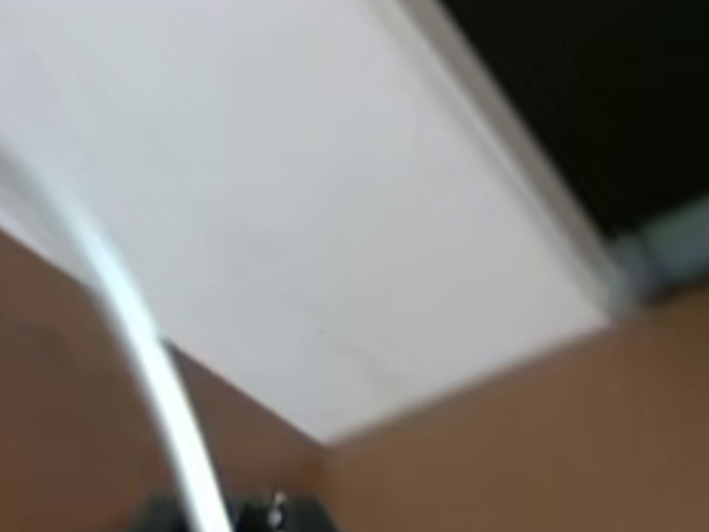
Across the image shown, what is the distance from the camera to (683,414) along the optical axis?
3.193ft

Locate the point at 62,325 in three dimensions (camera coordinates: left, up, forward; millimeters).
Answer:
(242, -49, 803)

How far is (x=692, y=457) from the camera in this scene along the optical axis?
3.122 ft

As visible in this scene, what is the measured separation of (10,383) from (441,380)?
51.4 centimetres

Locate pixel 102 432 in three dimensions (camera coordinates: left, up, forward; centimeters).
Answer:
(20.7, -13.5, 80.0)

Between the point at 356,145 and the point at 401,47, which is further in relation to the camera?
the point at 356,145

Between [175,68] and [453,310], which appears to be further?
[453,310]

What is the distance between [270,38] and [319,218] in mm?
206

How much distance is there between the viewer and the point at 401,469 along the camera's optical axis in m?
1.099

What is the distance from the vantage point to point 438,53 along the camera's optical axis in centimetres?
73.3

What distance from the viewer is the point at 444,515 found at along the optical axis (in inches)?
41.39

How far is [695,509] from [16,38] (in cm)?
70.1

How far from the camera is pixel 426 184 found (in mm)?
838

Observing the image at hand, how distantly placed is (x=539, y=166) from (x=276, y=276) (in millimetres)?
252

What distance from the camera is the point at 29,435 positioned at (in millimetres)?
715

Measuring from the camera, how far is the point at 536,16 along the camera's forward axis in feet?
2.784

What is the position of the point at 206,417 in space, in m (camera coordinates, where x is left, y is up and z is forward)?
(0.145, -0.144, 0.958)

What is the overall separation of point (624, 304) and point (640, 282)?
1.08 inches

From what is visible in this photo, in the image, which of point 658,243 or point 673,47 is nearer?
point 673,47

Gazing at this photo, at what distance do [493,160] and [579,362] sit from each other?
12.08 inches

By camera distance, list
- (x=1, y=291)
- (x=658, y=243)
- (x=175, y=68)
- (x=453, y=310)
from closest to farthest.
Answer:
(x=175, y=68) < (x=1, y=291) < (x=453, y=310) < (x=658, y=243)

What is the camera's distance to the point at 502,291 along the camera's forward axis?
0.985 meters

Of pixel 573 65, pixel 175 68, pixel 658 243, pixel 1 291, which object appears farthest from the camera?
pixel 658 243
